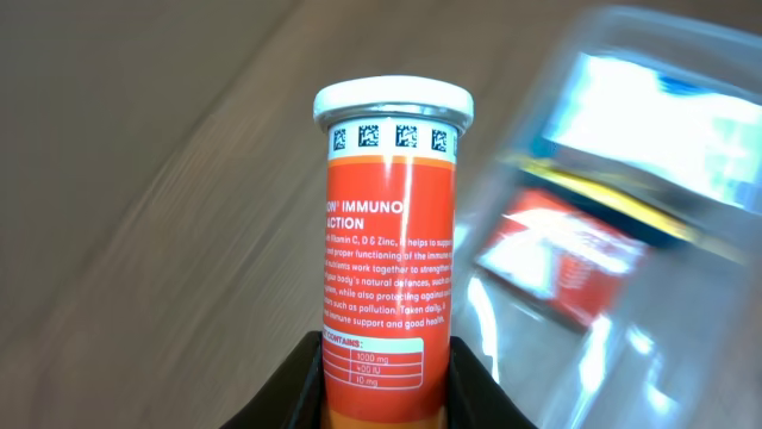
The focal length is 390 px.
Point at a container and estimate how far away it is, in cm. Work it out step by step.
Pixel: (395, 119)
Edge pixels: (325, 252), (451, 252)
Apparent size = 451 - 325 = 126 px
Real size ≈ 2.8 cm
Depth = focal length × real size / apparent size = 390 × 2.8 / 126 = 8.7 cm
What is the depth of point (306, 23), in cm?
46.2
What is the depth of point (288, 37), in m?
0.460
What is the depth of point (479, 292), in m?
0.306
